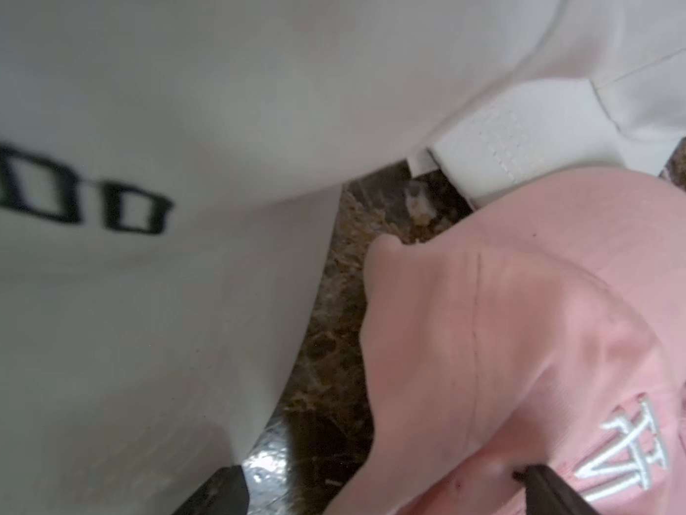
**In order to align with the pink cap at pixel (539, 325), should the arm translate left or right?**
right

